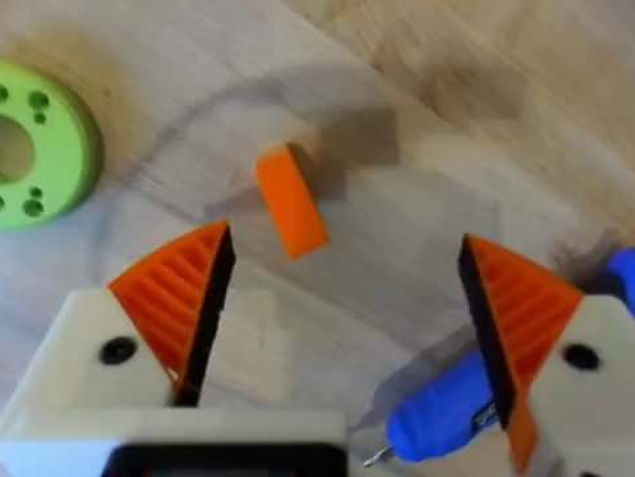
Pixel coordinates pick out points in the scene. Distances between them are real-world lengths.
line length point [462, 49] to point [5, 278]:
30 centimeters.
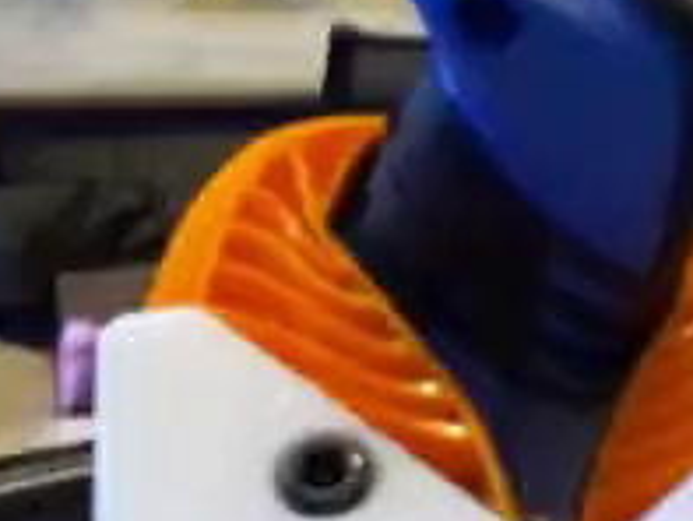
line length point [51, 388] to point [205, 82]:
120 centimeters.
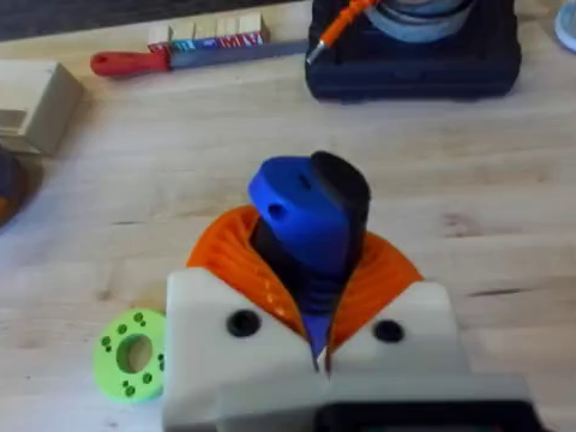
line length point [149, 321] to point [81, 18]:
217 centimeters.
